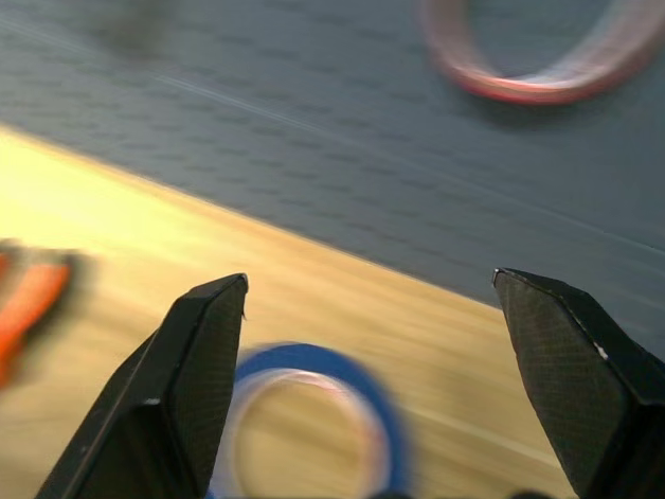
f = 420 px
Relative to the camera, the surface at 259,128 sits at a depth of 261 mm.
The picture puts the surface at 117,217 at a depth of 291 mm.
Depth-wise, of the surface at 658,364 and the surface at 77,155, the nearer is the surface at 658,364.
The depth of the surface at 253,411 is 231 mm.
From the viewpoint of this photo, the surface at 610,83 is 187 mm away.
